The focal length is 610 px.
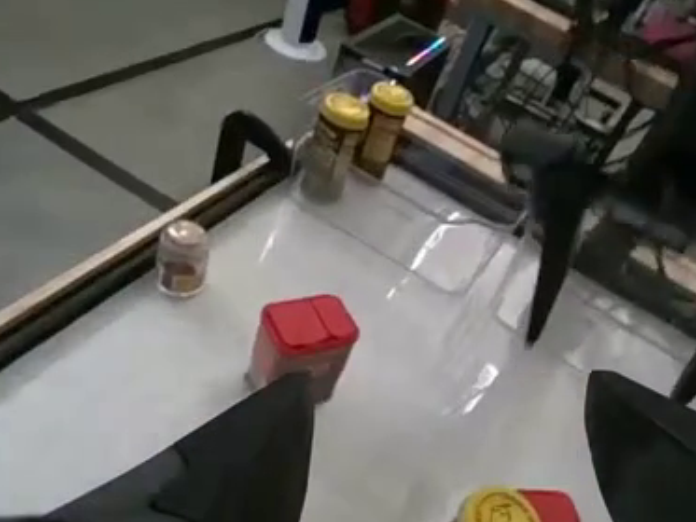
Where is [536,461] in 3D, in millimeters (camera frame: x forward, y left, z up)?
(501, -163, -173)

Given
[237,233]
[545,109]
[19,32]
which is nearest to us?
[237,233]

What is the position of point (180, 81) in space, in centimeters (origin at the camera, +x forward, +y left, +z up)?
(254.8, 67.1, 72.4)

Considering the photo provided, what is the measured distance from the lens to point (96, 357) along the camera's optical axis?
47.0cm

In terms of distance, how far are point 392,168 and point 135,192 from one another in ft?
4.52

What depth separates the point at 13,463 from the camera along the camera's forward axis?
397mm

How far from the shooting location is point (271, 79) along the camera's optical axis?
2.79 metres

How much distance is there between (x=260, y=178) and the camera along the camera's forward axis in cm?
68.1

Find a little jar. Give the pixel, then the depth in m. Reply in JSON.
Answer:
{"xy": [181, 252], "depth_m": 0.507}

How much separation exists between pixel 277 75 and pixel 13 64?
1.03 m

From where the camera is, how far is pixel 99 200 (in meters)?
1.89

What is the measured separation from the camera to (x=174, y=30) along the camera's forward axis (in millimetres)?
2868

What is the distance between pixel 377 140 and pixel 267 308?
0.34m

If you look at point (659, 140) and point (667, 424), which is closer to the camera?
point (667, 424)

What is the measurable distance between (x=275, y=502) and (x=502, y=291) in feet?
1.99

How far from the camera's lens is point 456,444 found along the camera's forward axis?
494 millimetres

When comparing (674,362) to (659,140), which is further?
(674,362)

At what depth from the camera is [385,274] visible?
628 mm
